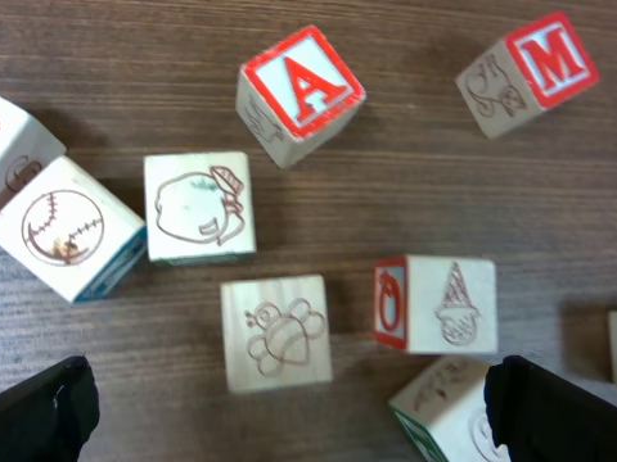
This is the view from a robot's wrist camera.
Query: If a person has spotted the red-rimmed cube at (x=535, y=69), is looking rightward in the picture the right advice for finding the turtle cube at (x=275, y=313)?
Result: no
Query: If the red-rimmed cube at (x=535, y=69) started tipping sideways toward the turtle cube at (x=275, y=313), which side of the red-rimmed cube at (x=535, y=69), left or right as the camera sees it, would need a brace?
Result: left
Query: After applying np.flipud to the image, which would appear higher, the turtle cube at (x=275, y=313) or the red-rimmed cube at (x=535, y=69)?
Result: the turtle cube
